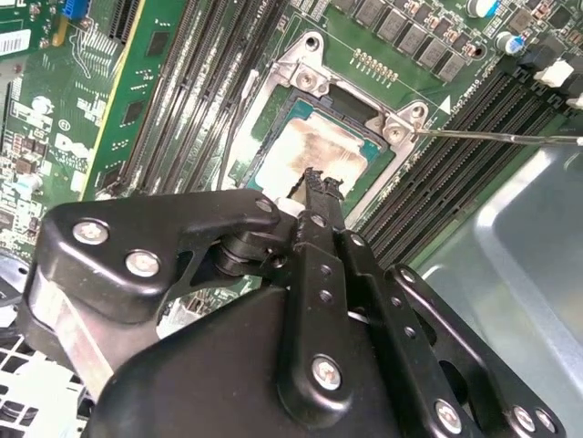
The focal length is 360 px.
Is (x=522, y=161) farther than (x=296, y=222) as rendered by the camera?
Yes

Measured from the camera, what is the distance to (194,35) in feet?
0.47

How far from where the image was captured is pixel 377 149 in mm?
167

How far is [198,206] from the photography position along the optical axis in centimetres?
9.5

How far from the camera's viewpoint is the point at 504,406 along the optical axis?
8.2cm

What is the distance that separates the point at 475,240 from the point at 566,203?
4.3cm

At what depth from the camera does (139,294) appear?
6.4cm

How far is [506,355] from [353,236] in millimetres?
83

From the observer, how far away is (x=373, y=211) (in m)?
0.19

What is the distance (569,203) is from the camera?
0.15m

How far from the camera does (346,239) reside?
126 mm

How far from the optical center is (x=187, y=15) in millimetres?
139

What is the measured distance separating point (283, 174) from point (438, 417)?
0.410 ft

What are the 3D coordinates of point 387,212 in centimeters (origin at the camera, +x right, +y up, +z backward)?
(5.1, 0.3, -18.9)

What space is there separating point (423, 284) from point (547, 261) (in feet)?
0.23

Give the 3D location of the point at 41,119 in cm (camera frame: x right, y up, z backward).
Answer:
(-11.6, 4.5, -16.7)

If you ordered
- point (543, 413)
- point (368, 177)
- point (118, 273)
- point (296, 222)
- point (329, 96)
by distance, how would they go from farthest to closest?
point (368, 177) → point (329, 96) → point (296, 222) → point (543, 413) → point (118, 273)

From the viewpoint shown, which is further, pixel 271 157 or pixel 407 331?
pixel 271 157

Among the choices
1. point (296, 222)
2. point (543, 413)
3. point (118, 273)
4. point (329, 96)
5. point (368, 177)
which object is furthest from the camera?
point (368, 177)

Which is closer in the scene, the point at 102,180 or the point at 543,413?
the point at 543,413

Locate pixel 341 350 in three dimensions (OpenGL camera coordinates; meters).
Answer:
(0.010, -0.025, -0.068)

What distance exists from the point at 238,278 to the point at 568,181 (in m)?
0.15

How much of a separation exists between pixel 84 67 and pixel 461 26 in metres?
0.16
